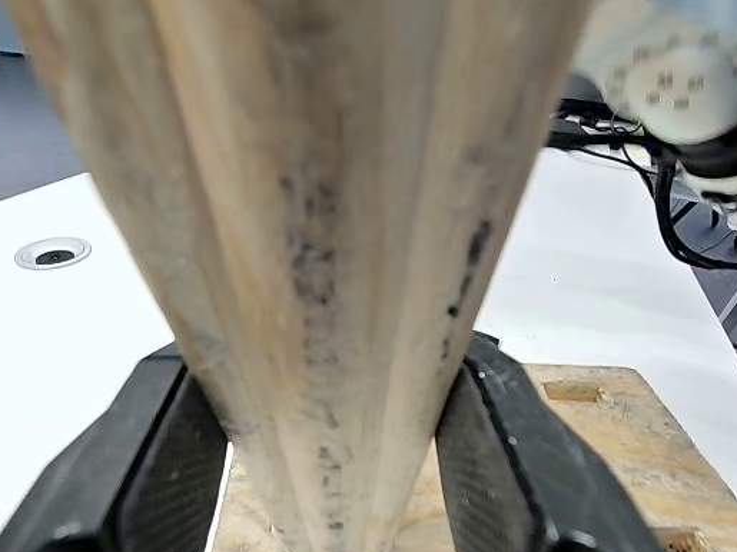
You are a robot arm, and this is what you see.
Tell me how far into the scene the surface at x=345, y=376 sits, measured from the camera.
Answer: 0.064 m
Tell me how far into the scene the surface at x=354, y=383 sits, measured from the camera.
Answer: 0.065 m
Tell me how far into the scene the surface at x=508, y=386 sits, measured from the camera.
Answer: 0.067 m
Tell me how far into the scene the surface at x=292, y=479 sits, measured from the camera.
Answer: 0.084 m
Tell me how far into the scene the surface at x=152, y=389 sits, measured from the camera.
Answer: 0.063 m
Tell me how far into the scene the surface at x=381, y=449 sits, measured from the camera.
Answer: 0.078 m
